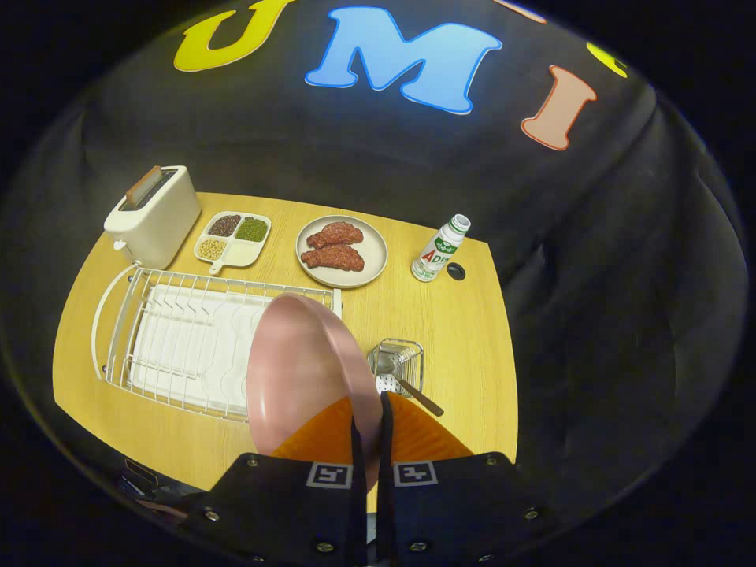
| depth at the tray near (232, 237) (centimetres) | 50.1 |
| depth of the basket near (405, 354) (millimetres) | 411 |
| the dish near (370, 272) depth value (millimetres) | 547 |
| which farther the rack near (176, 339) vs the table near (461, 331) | table |
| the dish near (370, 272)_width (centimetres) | 20.5 |
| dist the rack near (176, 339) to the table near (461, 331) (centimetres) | 57.6 |
